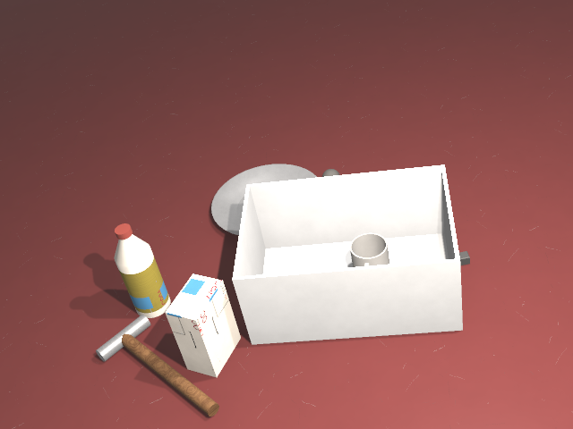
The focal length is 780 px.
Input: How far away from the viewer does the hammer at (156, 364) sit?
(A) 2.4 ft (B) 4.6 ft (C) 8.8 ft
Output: (B)
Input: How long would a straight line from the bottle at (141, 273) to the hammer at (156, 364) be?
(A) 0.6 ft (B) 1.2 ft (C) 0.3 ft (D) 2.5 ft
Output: (A)
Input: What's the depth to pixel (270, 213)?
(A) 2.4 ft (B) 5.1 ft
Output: (B)
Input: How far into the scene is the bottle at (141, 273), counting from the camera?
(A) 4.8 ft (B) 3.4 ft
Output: (A)
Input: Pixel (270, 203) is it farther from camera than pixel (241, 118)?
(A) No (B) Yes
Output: (A)
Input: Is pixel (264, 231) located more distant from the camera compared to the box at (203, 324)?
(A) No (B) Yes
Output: (B)
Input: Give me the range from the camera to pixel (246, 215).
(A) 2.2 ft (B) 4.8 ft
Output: (B)
